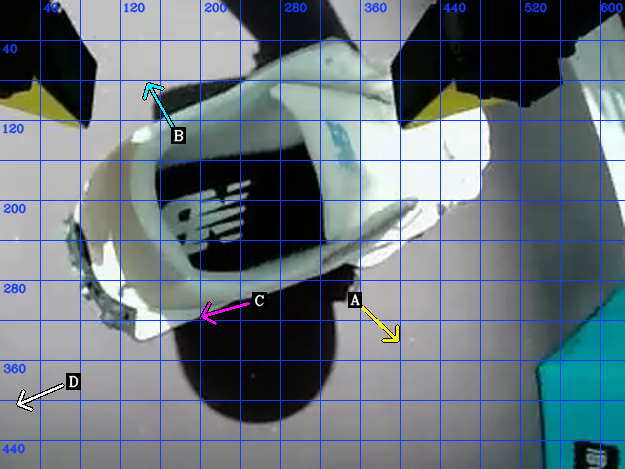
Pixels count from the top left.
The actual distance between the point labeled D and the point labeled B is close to 21.3 cm.
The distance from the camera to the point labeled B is 24.6 cm.
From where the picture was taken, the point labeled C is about 23.7 cm away.
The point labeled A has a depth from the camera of 29.3 cm.
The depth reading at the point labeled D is 17.9 cm.
